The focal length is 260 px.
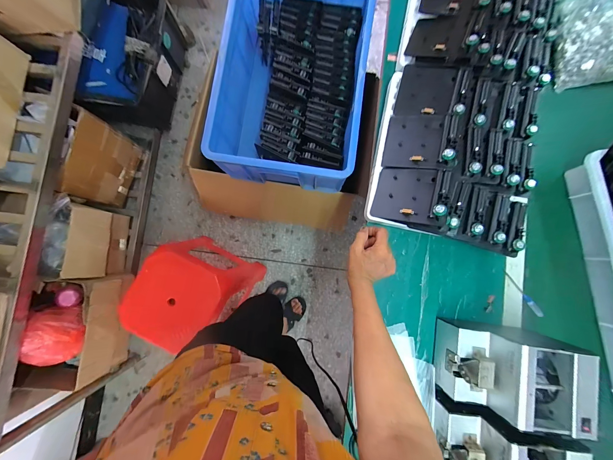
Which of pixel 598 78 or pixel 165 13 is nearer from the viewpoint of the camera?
pixel 598 78

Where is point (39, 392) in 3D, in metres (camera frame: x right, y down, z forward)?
(-0.949, 0.577, 0.929)

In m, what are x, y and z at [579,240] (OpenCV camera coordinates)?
(0.592, 0.022, 0.565)

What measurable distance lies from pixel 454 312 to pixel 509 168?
301 millimetres

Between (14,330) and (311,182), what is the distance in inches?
33.64

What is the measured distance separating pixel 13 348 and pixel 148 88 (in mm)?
868

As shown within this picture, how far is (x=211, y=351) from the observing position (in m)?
0.50

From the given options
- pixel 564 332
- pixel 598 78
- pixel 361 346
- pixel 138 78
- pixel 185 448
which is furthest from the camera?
pixel 138 78

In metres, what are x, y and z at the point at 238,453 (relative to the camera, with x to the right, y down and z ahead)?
(-0.059, 0.193, 0.225)

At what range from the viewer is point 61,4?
67.6cm

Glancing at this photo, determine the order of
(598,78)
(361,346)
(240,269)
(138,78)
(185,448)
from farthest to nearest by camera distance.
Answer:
(240,269)
(138,78)
(598,78)
(361,346)
(185,448)

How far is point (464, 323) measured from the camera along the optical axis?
1.759 feet

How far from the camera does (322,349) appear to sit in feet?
4.12

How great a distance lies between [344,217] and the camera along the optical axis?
35.07 inches

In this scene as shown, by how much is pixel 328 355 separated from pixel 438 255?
90.1cm

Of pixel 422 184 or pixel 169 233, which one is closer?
pixel 422 184

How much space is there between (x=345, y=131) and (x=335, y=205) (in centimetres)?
23.6

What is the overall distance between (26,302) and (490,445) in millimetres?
1062

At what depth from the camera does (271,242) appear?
1.28 meters

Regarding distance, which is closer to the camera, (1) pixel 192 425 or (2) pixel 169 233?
(1) pixel 192 425

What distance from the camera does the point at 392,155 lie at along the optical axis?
53.3cm

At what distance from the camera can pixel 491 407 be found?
0.44 m

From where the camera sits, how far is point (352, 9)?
716 millimetres
